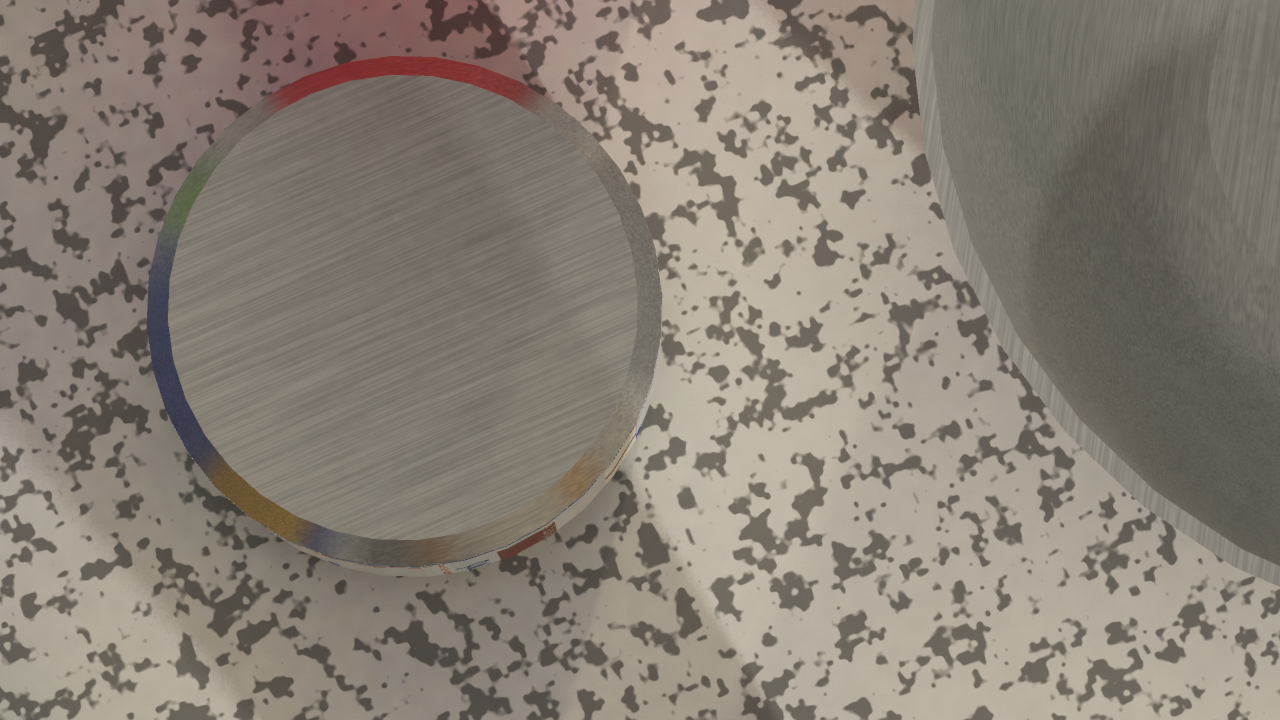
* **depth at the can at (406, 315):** 585 millimetres
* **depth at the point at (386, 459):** 582 millimetres
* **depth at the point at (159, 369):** 586 millimetres
